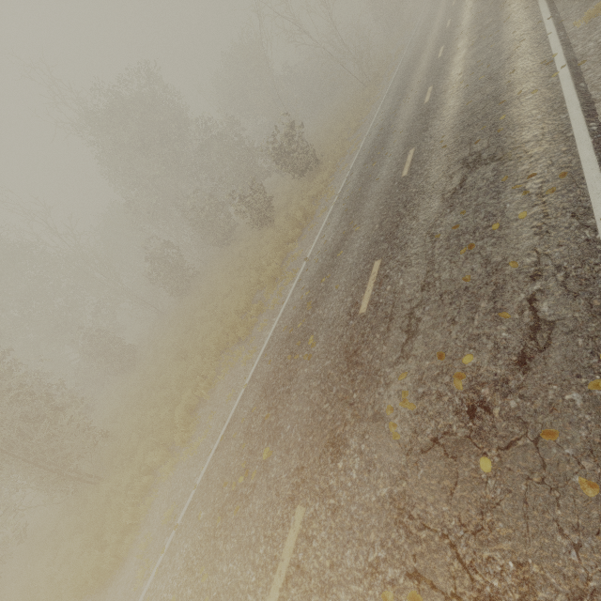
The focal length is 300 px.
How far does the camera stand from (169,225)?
25.9 m

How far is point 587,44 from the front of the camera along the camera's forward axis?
6.71 metres

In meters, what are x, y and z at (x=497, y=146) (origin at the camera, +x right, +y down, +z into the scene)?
(4.20, -3.28, 6.41)

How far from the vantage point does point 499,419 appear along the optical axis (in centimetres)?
327

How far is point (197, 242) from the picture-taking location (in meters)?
28.7

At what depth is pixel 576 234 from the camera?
4000mm

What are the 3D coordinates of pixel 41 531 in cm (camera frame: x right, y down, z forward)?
(-1080, 963, 1255)

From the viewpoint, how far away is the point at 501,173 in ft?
19.0

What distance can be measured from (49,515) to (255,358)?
14050 mm

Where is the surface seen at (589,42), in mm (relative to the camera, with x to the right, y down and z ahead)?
(6456, -5763, 6719)

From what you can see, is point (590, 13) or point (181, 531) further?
point (590, 13)

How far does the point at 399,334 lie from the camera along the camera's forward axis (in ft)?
16.5

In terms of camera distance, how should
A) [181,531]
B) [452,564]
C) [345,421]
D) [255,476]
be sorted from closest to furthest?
[452,564]
[345,421]
[255,476]
[181,531]

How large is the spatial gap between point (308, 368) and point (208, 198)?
19708mm

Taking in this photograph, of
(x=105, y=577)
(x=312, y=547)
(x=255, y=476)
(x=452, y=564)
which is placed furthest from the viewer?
(x=105, y=577)

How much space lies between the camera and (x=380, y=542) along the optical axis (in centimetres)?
332

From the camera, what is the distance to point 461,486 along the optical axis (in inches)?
123

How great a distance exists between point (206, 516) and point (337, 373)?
149 inches

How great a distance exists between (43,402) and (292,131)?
1892 centimetres

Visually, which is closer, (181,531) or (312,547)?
(312,547)

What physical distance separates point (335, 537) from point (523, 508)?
6.99 ft

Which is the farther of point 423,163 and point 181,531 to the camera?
point 423,163

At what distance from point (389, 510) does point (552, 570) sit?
1.48 meters
